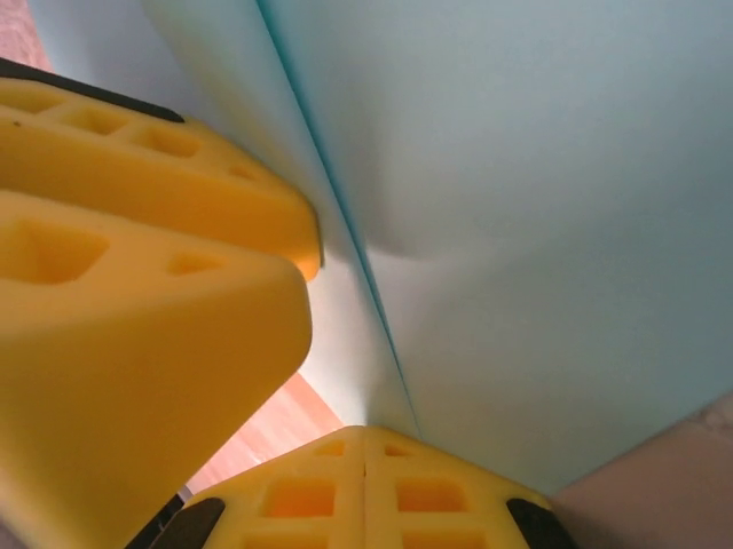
Distance from camera: which is greater, pixel (93, 391) or pixel (444, 316)?
a. pixel (93, 391)
b. pixel (444, 316)
b.
Would you say pixel (385, 223) lies more than 100 mm from where the camera is?
a. No
b. Yes
a.
What depth does the camera see pixel (335, 475) at?
a. 70 mm
b. 121 mm
a.
Please give distance of pixel (266, 263) from pixel (444, 316).
a. 52 mm
b. 27 mm
b.
What distance is pixel (523, 430) from the camera at?
a. 133 mm
b. 63 mm
c. 282 mm
d. 596 mm
b.
In this picture, how far from the camera is pixel (205, 223)?
a. 35 mm
b. 64 mm
b.
